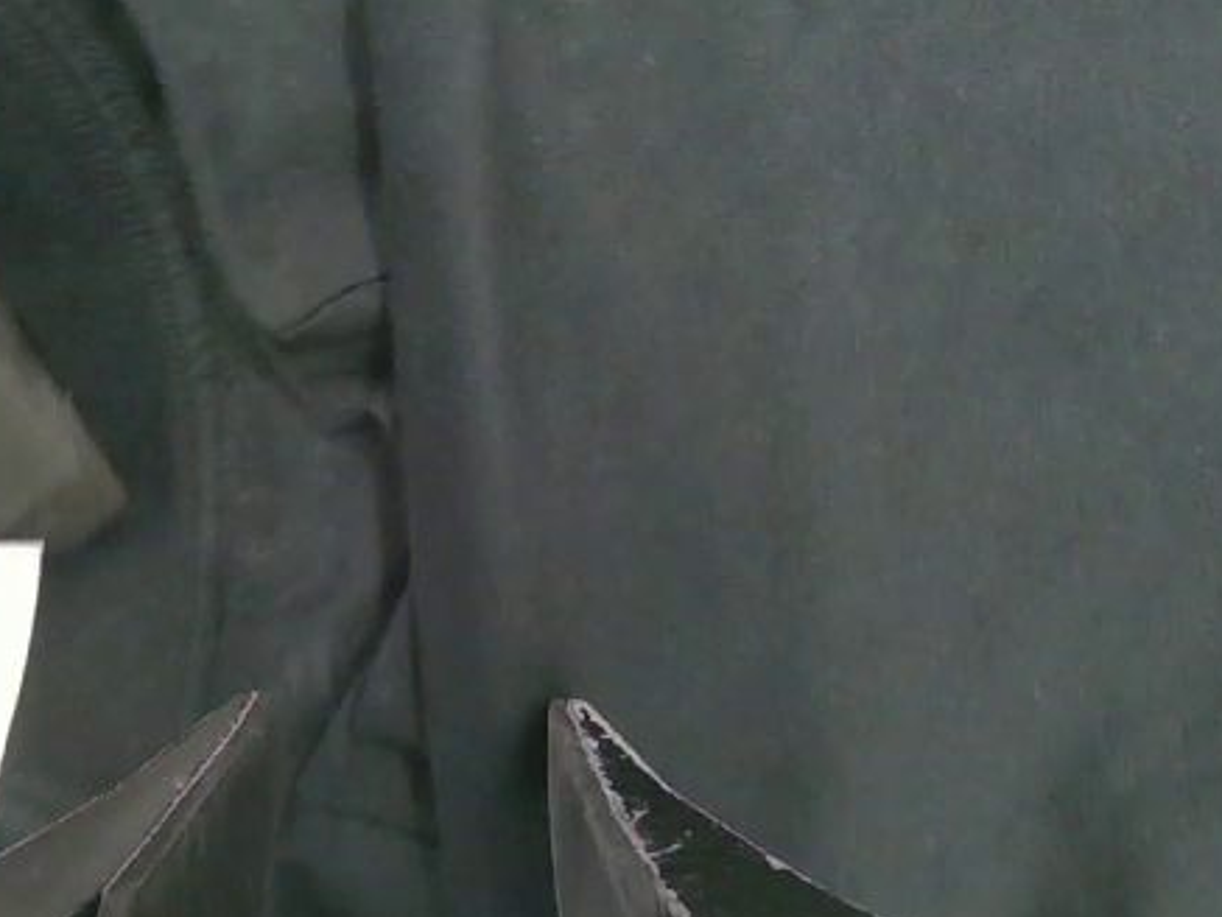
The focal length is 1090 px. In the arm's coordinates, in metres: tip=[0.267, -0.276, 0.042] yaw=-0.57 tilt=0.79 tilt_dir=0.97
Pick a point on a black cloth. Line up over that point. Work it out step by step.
Black cloth: at (798, 272)
Where the gripper would land: (411, 702)
Error right in the picture ≈ 0.056 m
Error up in the picture ≈ 0.063 m
Picture right, in the arm's axes = (cos(yaw), sin(yaw)) = (cos(-0.57), sin(-0.57)) = (0.842, -0.540)
Picture up, in the arm's axes = (-sin(yaw), cos(yaw)) = (0.540, 0.842)
Move = error right × picture right + error up × picture up = 0.056 × (0.842, -0.540) + 0.063 × (0.540, 0.842) = (0.081, 0.023) m
Target = tip + move = (0.267, -0.276) + (0.081, 0.023) = (0.348, -0.253) m
Distance to move = √(0.081² + 0.023²) = 0.084 m
Already lined up (within 0.02 m)? 0.084 ≥ 0.02, so no
